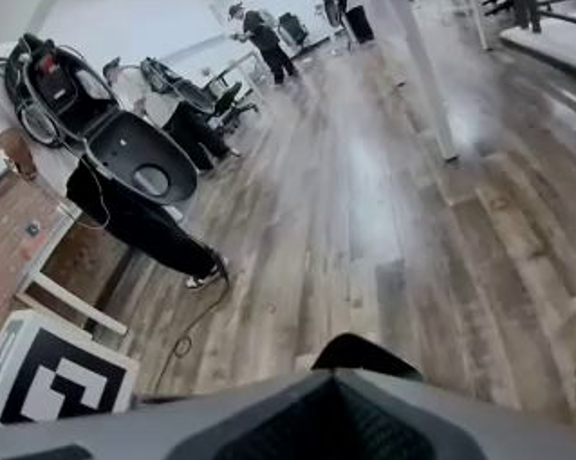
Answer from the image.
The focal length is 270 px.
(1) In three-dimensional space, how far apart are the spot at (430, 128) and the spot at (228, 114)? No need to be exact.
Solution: 352 cm
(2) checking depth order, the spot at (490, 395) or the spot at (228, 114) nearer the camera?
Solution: the spot at (490, 395)
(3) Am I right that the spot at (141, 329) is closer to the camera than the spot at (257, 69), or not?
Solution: yes
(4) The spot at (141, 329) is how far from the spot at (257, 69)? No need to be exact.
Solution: 469 cm
